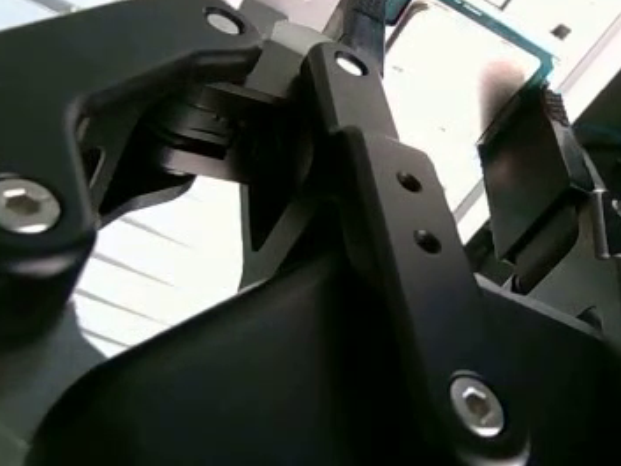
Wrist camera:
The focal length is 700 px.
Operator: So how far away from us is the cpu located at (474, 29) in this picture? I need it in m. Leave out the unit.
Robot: 0.139
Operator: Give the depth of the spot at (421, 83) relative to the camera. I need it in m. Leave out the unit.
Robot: 0.148
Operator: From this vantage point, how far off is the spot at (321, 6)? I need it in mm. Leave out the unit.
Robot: 343
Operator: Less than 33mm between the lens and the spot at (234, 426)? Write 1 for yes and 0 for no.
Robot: 0
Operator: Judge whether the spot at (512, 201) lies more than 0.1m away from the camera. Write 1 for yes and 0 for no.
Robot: 1
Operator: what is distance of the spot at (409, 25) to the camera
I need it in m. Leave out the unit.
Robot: 0.139
